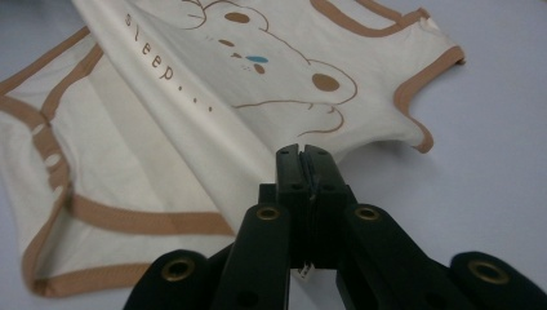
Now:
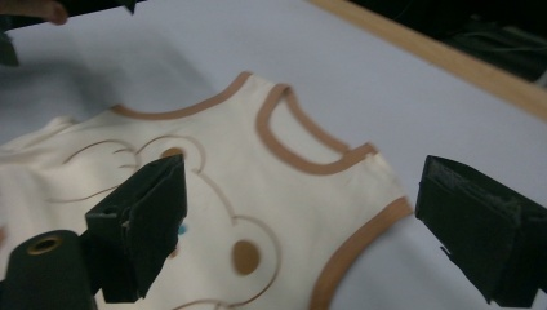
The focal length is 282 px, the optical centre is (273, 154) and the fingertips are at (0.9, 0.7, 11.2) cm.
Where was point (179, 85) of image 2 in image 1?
out of view
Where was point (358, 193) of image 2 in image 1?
[414, 48]
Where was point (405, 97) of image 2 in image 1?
out of view
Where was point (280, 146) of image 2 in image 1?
[337, 15]
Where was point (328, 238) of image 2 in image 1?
[394, 77]
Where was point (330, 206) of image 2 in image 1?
[391, 57]
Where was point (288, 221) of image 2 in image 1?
[355, 66]
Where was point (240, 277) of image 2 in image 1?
[325, 92]
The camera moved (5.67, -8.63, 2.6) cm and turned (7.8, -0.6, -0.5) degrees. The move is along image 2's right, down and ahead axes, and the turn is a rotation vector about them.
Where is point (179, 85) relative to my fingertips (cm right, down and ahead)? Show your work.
Same point in image 1: out of view, so can't triangulate
Depth ≈ 30.9 cm
Right of the camera = (x - centre x) · depth / focal length = (179 - 273) · 30.9 / 282 = -10.3 cm
Down from the camera = (y - centre y) · depth / focal length = (85 - 154) · 30.9 / 282 = -7.6 cm
From the fingertips = (right, down, depth) - fingertips = (-10.3, -7.6, 30.9) - (0.9, 0.7, 11.2) = (-11.2, -8.3, 19.7) cm
If I closed now, would that point be between the fingertips? no
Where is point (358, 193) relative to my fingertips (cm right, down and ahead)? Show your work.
Same point in image 1: (414, 48)
Lens distortion: small
With the camera's turn undone = (414, 48) rotated by (-7.8, 0.6, 0.5) degrees = (413, 91)
Disparity in y = 91 - 193 = -102 px
Pixels from centre = 91 - 154 = -63 px
Depth = (focal length · move down - pixels from centre · move ahead) / disparity = (282 · (-8.63) - (-63) · 2.6) / (-102) = (-2433.66 - (-163.8)) / (-102) = -2269.86 / (-102) = 22.3 cm
Right of the camera = (x - centre x) · depth / focal length = (358 - 273) · 22.3 / 282 = 6.7 cm
Down from the camera = (y - centre y) · depth / focal length = (193 - 154) · 22.3 / 282 = 3.1 cm
From the fingertips = (right, down, depth) - fingertips = (6.7, 3.1, 22.3) - (0.9, 0.7, 11.2) = (5.8, 2.4, 11.1) cm
If I closed now, would that point be between the fingertips? no
